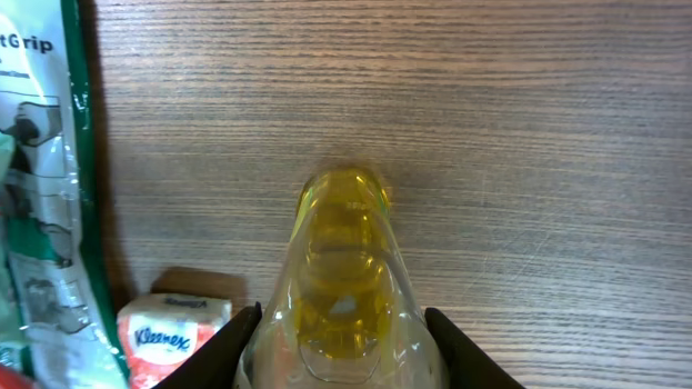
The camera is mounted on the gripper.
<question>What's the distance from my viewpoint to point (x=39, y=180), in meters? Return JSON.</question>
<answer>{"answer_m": 0.172}</answer>
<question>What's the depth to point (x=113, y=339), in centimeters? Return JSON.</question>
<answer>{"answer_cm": 20.3}</answer>
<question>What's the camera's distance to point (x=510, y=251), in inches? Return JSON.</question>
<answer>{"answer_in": 7.5}</answer>
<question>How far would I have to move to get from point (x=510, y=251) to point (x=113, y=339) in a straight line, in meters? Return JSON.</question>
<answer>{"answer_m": 0.226}</answer>
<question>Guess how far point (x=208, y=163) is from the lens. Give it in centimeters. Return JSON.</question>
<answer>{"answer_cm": 18.3}</answer>
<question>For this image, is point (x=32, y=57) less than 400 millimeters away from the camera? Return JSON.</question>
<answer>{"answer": true}</answer>
